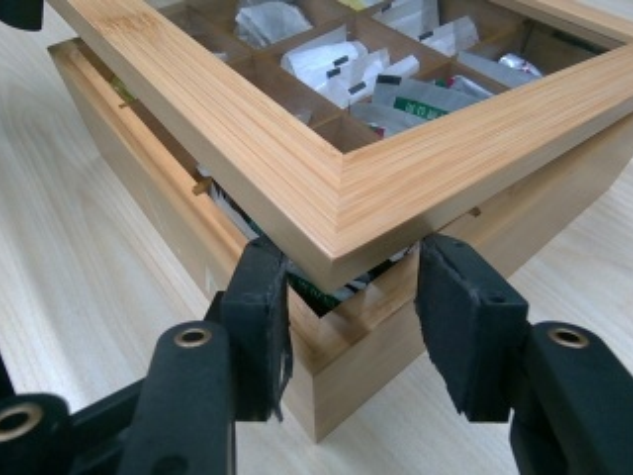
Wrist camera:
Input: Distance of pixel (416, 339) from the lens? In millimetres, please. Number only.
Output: 169
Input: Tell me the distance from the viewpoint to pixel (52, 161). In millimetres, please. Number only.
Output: 280
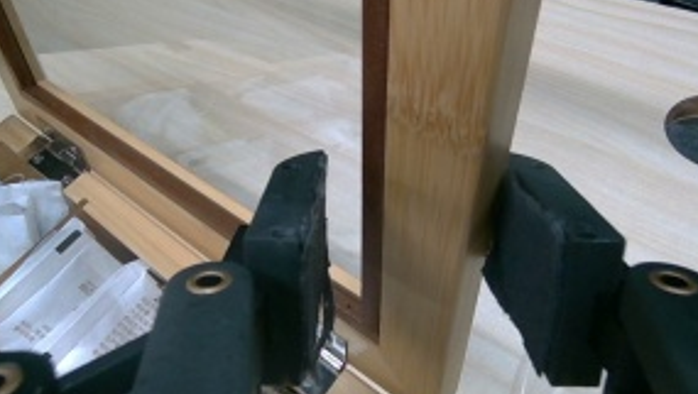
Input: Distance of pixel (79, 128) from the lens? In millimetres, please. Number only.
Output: 209
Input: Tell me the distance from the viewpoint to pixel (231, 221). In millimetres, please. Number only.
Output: 166
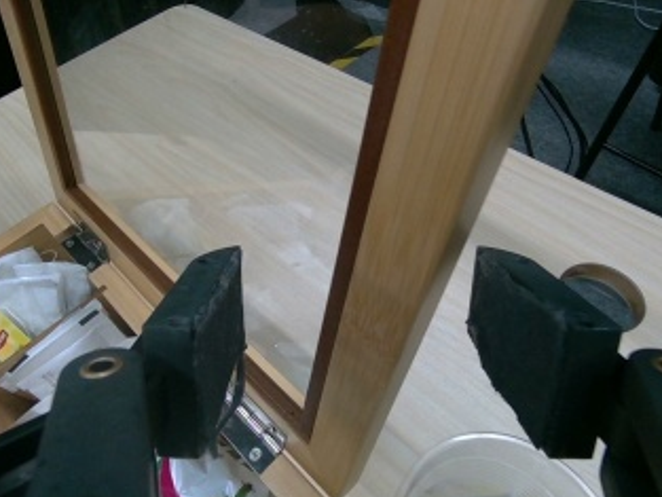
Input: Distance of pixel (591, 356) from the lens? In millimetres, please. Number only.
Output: 69
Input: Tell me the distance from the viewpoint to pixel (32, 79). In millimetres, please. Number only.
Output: 206
